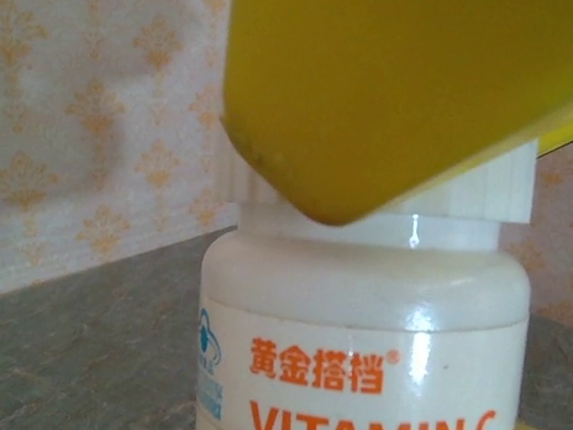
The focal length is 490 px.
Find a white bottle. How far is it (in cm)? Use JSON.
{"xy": [362, 345], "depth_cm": 5.0}
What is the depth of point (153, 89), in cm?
50.2
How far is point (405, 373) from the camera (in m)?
0.051
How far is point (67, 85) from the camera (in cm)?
42.8
